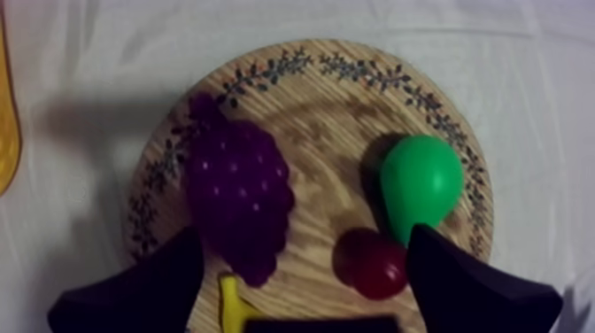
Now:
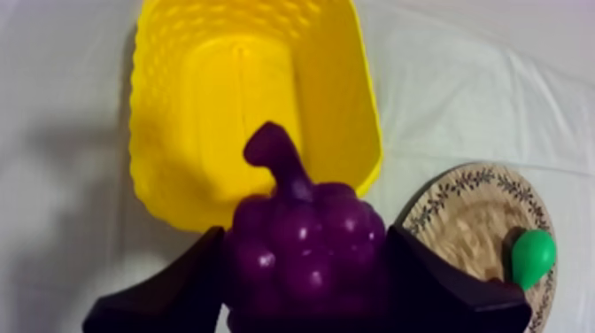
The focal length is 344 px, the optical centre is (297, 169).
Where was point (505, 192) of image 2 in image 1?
[343, 82]
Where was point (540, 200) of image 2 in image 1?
[429, 82]
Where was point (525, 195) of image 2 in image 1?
[392, 78]
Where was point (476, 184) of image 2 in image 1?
[272, 81]
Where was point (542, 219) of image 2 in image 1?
[439, 112]
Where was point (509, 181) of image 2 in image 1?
[349, 62]
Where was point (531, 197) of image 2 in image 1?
[407, 79]
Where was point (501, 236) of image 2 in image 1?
[355, 155]
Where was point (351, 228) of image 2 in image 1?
moved
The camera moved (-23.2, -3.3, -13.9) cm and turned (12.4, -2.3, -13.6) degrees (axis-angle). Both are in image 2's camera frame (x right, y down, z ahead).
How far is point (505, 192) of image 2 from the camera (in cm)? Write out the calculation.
In image 1: (343, 82)
Lens distortion: too large to triangulate
Depth by eye ≈ 41.2 cm
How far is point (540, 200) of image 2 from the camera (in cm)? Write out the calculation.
In image 1: (429, 82)
Lens distortion: too large to triangulate
Depth by eye ≈ 42.2 cm
